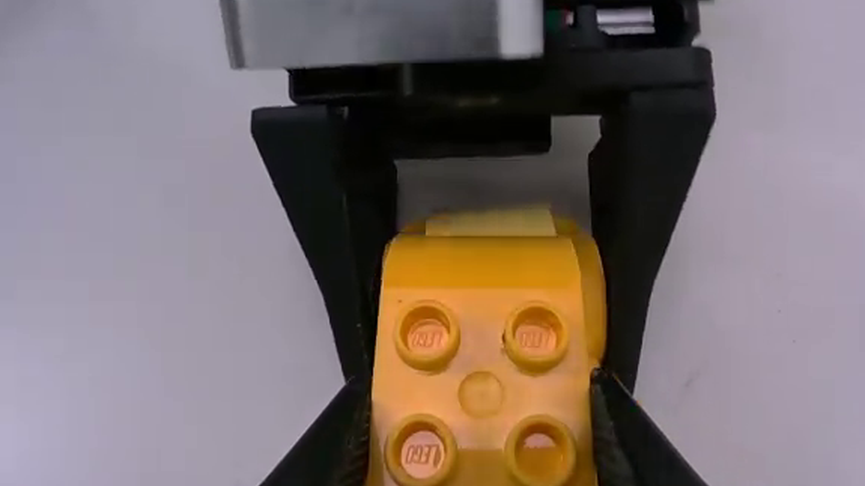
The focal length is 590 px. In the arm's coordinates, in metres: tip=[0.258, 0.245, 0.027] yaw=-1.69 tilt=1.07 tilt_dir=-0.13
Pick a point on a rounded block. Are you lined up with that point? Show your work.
Rounded block: pixel (485, 391)
Going straight down, the gripper lands at: (479, 407)
Offset right in the image ≈ 0.000 m
Offset up in the image ≈ -0.001 m
Image right, in the arm's axes = (cos(yaw), sin(yaw)) = (cos(-1.69), sin(-1.69)) = (-0.119, -0.993)
Image up, in the arm's axes = (-sin(yaw), cos(yaw)) = (0.993, -0.119)
Move = offset right · image right + offset up · image up = 0.000 · (-0.119, -0.993) + (-0.001) · (0.993, -0.119) = (-0.001, 0.000) m
Goal = tip + move = (0.258, 0.245) + (-0.001, 0.000) = (0.257, 0.245) m
Length of the move = √((-0.001)² + 0.000²) = 0.001 m
Lined up (within 0.02 m)? 0.001 < 0.02, so yes
